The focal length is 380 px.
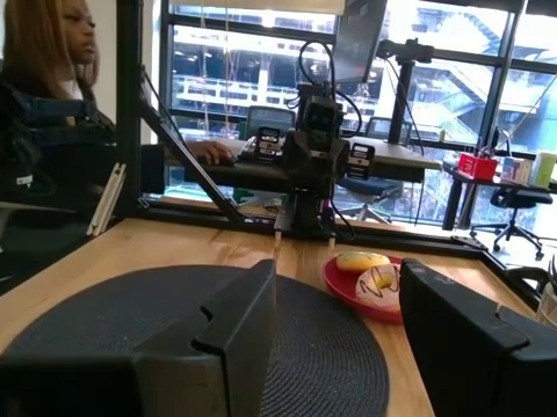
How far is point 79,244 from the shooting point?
615mm

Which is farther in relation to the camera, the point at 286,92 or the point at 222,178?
the point at 286,92

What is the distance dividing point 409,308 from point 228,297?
4.6cm

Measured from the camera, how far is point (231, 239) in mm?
713

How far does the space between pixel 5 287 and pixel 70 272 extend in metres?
0.07

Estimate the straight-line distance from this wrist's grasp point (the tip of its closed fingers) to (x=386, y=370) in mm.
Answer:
344

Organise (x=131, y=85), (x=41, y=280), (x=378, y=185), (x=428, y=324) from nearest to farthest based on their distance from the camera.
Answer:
(x=428, y=324), (x=41, y=280), (x=131, y=85), (x=378, y=185)

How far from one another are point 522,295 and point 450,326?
644 millimetres

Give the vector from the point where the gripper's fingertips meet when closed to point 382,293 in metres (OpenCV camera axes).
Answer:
(0.122, 0.096, 0.389)

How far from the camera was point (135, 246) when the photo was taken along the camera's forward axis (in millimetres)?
639

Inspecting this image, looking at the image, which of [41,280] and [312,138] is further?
[312,138]

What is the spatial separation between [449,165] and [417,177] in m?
1.56

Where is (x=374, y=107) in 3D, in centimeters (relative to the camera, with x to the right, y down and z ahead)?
(78.9, -83.4, 304.0)

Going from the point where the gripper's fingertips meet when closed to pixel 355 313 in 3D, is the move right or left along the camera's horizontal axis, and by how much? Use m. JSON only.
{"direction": "right", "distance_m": 0.086}

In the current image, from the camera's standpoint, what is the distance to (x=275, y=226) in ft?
2.47

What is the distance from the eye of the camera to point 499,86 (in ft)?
9.89

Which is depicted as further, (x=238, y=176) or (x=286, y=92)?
(x=286, y=92)

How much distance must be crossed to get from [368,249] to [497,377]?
69.7cm

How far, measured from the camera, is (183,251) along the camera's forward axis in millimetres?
638

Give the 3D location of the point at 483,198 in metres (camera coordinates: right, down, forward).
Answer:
(1.769, -0.085, 3.119)

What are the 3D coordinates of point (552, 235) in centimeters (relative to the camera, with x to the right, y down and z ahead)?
(248.2, 24.7, 320.8)

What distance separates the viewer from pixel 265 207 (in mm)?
898

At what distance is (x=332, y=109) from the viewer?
0.58 meters

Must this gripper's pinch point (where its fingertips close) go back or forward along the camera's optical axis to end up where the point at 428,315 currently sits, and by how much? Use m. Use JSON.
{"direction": "back", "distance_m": 0.026}

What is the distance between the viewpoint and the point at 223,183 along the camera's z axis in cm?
101.8

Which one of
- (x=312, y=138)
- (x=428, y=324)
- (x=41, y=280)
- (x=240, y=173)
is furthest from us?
(x=240, y=173)

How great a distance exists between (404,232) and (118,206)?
1.951 feet
